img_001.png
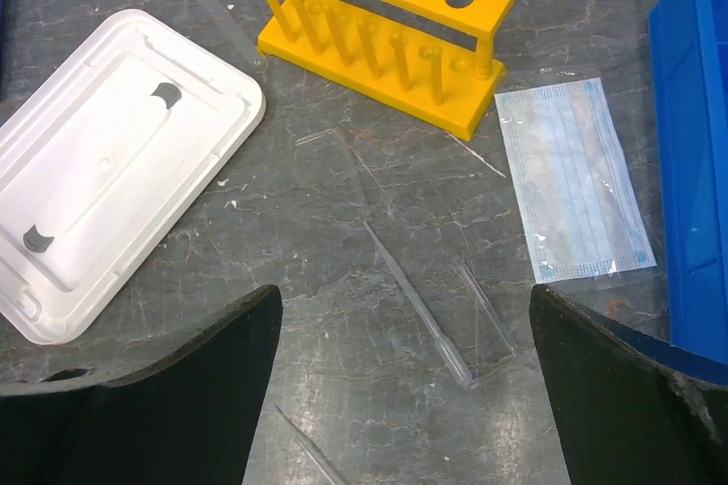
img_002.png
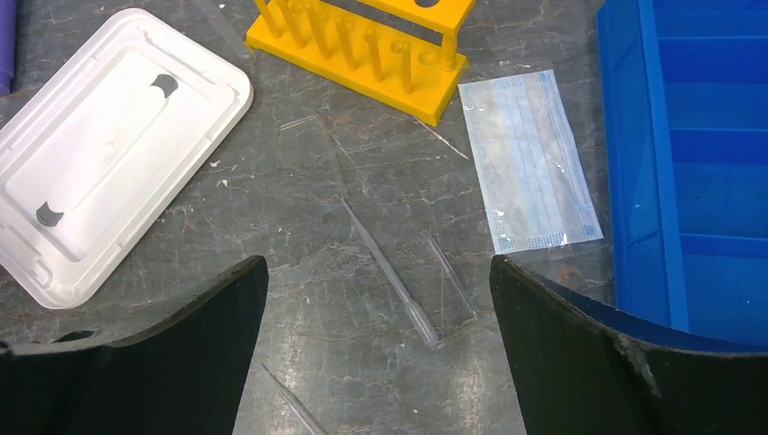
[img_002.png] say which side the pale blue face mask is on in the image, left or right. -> right
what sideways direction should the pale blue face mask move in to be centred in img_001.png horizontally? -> left
